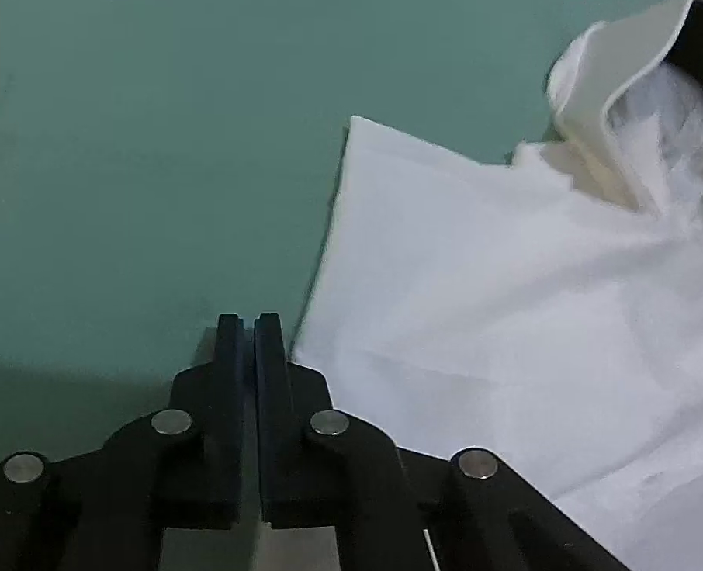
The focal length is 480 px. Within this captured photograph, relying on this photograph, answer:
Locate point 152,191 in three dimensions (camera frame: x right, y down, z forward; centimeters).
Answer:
(-5.8, -2.7, 13.0)

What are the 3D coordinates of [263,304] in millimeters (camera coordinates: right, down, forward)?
(-24, 5, 132)

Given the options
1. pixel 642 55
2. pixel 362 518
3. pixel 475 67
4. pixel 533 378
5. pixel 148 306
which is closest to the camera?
pixel 362 518

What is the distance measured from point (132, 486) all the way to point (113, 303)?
0.219 feet

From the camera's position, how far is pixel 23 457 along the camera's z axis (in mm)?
60

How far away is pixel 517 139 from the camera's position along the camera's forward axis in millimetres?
204

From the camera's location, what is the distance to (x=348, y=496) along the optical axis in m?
0.068

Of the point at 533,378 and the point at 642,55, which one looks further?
the point at 642,55

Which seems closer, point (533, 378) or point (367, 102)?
point (533, 378)

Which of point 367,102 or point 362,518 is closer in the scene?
point 362,518

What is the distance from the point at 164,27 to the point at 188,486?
161 millimetres

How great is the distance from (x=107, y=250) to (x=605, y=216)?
18.2cm

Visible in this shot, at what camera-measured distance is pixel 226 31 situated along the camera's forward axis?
6.40 inches

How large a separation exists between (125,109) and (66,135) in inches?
0.86

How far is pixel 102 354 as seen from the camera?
110 mm

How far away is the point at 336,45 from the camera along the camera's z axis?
0.595 feet

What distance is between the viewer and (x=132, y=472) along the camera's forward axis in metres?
0.064

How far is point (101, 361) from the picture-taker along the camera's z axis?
0.109 metres

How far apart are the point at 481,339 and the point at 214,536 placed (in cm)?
9.1

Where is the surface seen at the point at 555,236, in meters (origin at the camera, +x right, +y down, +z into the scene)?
(0.075, -0.015, 0.162)

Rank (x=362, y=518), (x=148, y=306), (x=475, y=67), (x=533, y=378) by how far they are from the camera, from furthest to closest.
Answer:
(x=475, y=67) > (x=533, y=378) > (x=148, y=306) > (x=362, y=518)

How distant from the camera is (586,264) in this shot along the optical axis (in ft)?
0.538

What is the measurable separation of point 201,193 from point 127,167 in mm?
24
